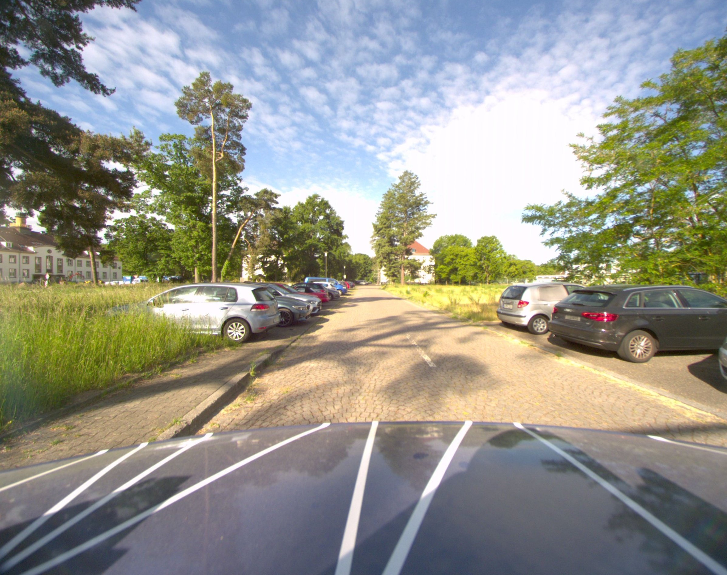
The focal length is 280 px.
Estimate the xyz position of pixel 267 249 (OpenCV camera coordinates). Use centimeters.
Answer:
(-1887, -745, 5551)

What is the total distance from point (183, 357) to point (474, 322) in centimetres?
939

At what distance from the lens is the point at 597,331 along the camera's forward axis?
5127 mm

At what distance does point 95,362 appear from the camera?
11.6ft

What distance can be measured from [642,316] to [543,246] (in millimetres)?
5318

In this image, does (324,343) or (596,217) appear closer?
(324,343)

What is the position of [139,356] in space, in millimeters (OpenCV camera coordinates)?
(-3563, 1102, 4611)

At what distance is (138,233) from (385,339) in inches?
3078

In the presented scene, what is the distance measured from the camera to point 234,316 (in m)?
6.81

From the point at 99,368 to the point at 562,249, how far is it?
42.5 ft

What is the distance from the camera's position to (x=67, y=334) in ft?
14.1

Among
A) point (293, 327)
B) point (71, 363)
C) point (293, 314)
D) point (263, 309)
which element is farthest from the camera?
point (293, 327)

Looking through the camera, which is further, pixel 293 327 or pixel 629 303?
pixel 293 327

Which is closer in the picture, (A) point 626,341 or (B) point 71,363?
(B) point 71,363

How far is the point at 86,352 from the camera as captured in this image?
4.02m

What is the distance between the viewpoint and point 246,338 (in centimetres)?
679

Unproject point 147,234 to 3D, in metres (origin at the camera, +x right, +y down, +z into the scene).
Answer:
(-49.58, -12.19, 66.00)

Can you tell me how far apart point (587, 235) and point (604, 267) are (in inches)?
77.6

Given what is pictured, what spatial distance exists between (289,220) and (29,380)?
219ft

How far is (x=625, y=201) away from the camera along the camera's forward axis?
1077 centimetres

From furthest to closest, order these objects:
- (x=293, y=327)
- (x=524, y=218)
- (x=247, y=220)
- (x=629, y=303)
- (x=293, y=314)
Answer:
(x=247, y=220)
(x=524, y=218)
(x=293, y=327)
(x=293, y=314)
(x=629, y=303)

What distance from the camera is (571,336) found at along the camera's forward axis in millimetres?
5572

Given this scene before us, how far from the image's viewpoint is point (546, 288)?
792 cm
